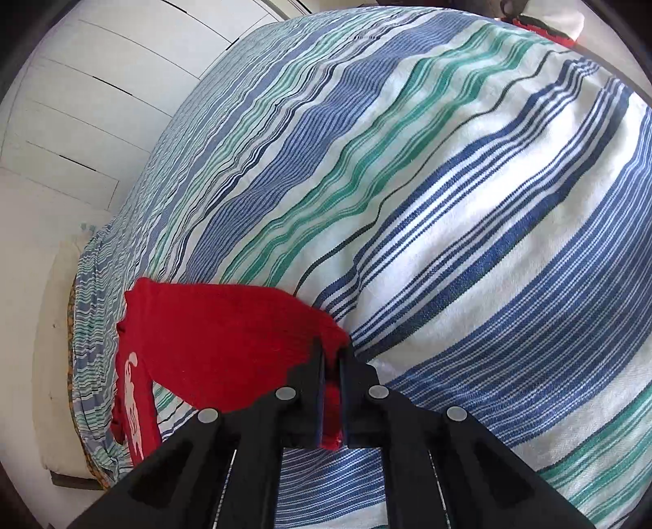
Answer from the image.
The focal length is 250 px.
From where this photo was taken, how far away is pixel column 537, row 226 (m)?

about 0.07 m

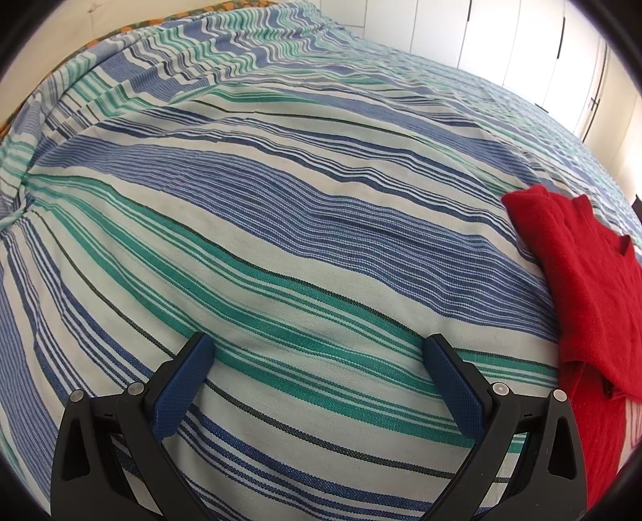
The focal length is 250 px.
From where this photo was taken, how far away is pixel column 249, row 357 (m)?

about 0.08 m

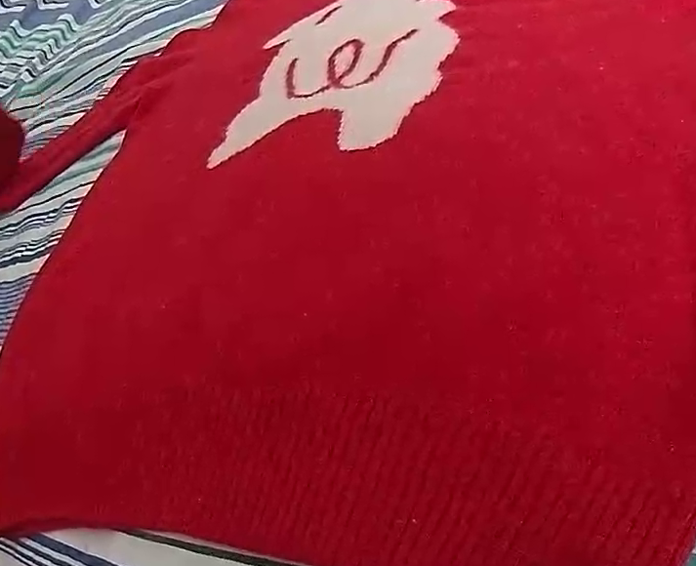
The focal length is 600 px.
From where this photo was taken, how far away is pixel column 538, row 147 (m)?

about 0.20 m

